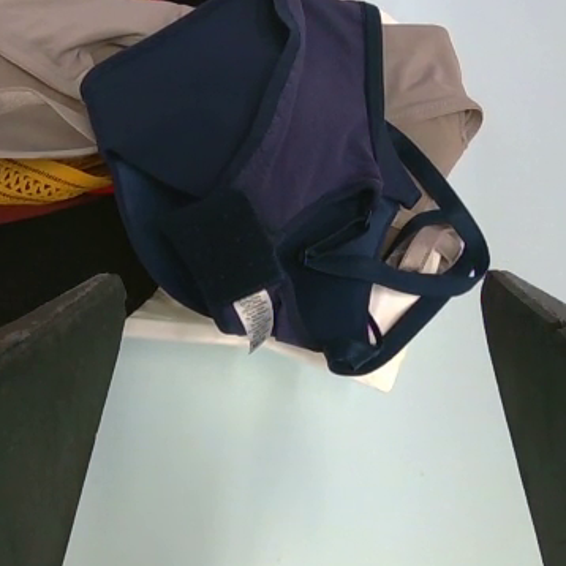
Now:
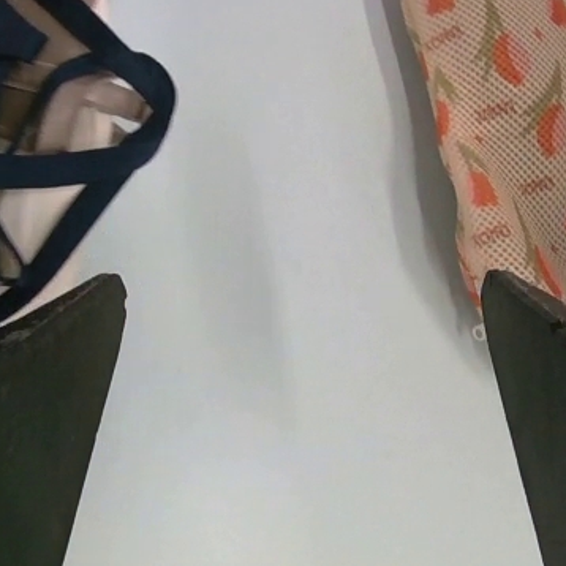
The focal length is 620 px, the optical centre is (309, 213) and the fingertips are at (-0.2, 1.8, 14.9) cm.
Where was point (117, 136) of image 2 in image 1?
[441, 268]
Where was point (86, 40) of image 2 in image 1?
[437, 200]
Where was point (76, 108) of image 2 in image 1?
[429, 245]
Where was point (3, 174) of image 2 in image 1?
[382, 276]
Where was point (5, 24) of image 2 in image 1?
[401, 182]
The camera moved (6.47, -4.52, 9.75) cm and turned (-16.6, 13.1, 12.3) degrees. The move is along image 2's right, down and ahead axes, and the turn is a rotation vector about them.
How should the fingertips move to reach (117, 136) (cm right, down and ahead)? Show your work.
Same point in image 1: (441, 268)
Lens distortion: small
With the camera's turn undone = (441, 268) rotated by (16.6, -13.1, -12.3) degrees = (288, 74)
Shift in x = 288 - 117 = 171 px
Pixels from centre = 288 - 309 = -21 px
Depth = (focal length * move right - pixels from centre * move ahead) / shift = (620 * 6.47 - (-21) * 9.75) / 171 = (4011.4 - (-204.75)) / 171 = 4216.15 / 171 = 24.7 cm
Right of the camera = (x - centre x) * depth / focal length = (117 - 309) * 24.7 / 620 = -7.6 cm
Down from the camera = (y - centre y) * depth / focal length = (136 - 213) * 24.7 / 620 = -3.1 cm
From the fingertips = (right, down, depth) - fingertips = (-7.6, -3.1, 24.7) - (-0.2, 1.8, 14.9) = (-7.4, -4.9, 9.8) cm
Between the fingers? no
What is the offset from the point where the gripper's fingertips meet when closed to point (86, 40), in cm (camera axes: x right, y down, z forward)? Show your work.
Same point in image 1: (437, 200)
Lens distortion: small
With the camera's turn undone = (437, 200) rotated by (16.6, -13.1, -12.3) degrees = (271, 4)
Shift in x = 271 - 86 = 185 px
Pixels from centre = 271 - 309 = -38 px
Depth = (focal length * move right - pixels from centre * move ahead) / shift = (620 * 6.47 - (-38) * 9.75) / 185 = (4011.4 - (-370.5)) / 185 = 4381.9 / 185 = 23.7 cm
Right of the camera = (x - centre x) * depth / focal length = (86 - 309) * 23.7 / 620 = -8.5 cm
Down from the camera = (y - centre y) * depth / focal length = (40 - 213) * 23.7 / 620 = -6.6 cm
From the fingertips = (right, down, depth) - fingertips = (-8.5, -6.6, 23.7) - (-0.2, 1.8, 14.9) = (-8.3, -8.4, 8.8) cm
Between the fingers? no
